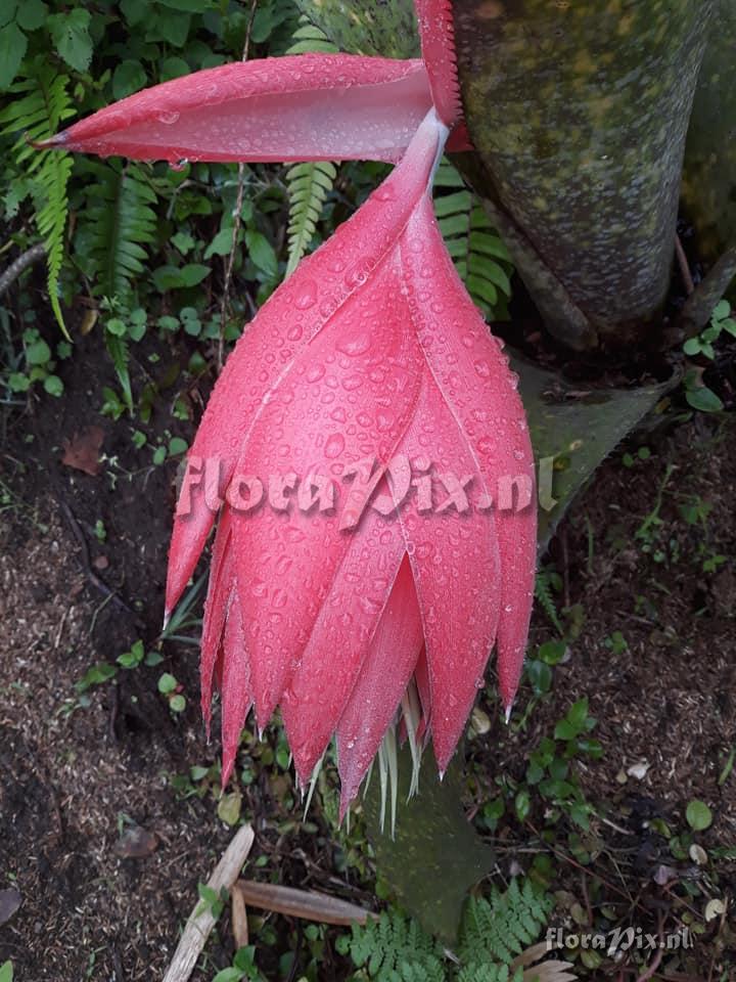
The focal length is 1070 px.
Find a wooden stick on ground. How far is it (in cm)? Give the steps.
Position in the image: (302, 903)
Edges: (235, 888), (373, 918)
Span in pixels = sqrt((373 - 235)^2 + (918 - 888)^2) = 141 px
True span: about 7.5 cm
Depth = focal length * true span / span in pixels = 1070 * 7.5 / 141 = 56.9 cm
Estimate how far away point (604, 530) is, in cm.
57.5
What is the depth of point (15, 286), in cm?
61.1
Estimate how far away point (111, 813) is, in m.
0.593
